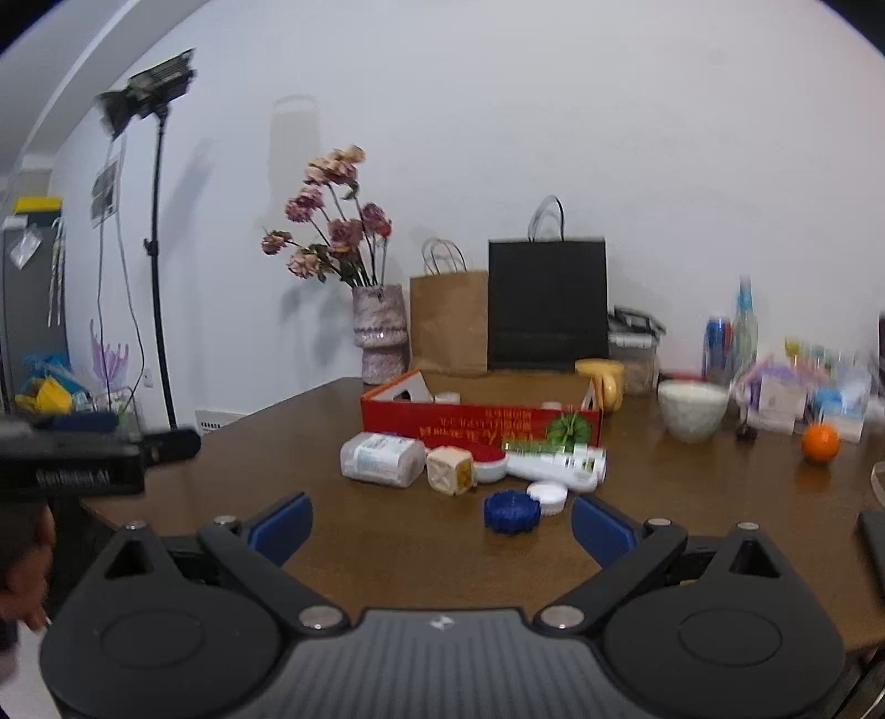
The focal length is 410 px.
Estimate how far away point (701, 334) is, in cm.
82.0
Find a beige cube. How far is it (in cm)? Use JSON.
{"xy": [451, 470], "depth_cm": 43.4}
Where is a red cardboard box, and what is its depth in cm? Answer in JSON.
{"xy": [482, 426], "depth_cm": 53.8}
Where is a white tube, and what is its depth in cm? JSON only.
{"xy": [558, 471], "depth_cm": 43.8}
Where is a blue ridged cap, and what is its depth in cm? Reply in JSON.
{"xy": [512, 512], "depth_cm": 36.1}
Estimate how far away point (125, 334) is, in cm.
155.8
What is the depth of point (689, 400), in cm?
51.8
